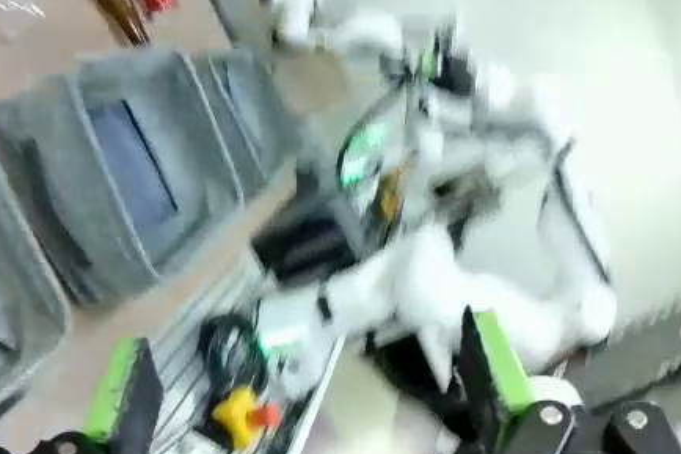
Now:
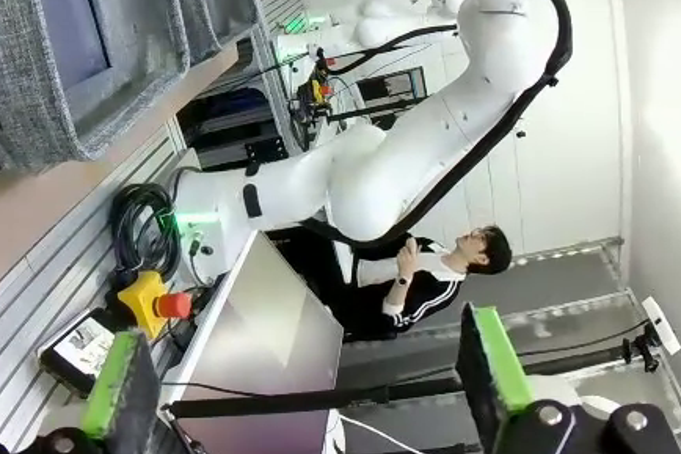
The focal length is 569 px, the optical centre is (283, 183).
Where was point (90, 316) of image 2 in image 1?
[190, 431]
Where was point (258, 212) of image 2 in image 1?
[330, 318]
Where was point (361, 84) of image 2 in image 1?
[431, 192]
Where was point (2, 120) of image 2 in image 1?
[91, 261]
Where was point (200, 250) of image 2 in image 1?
[286, 367]
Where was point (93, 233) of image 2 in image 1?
[186, 359]
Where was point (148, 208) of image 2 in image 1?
[233, 332]
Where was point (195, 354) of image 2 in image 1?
out of view
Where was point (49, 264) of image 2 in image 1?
hidden
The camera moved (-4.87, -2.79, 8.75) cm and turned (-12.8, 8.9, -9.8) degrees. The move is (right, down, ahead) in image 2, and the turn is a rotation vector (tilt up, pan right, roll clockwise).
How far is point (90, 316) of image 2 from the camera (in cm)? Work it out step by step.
Match in image 1: (190, 431)
Lens distortion: too large to triangulate
Depth by eye ~ 69.8 cm
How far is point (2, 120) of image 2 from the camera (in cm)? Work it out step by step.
Match in image 1: (91, 261)
Lens distortion: too large to triangulate
Depth by eye ~ 36.7 cm
